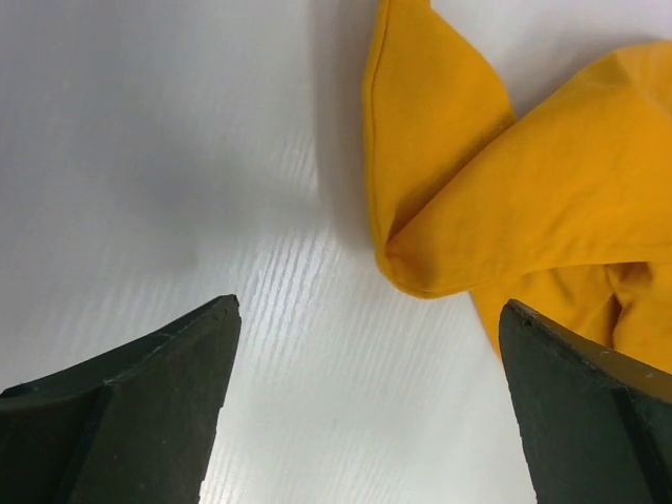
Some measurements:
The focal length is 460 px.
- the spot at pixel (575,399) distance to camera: 9.0 cm.
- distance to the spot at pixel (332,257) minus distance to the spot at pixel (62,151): 5.2 cm.
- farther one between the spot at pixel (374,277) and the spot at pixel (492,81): The spot at pixel (374,277).
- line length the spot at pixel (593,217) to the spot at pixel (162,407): 19.2 cm.
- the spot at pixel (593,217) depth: 20.1 cm.
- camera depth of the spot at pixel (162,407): 9.9 cm.
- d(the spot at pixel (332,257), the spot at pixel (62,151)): 10.1 cm.
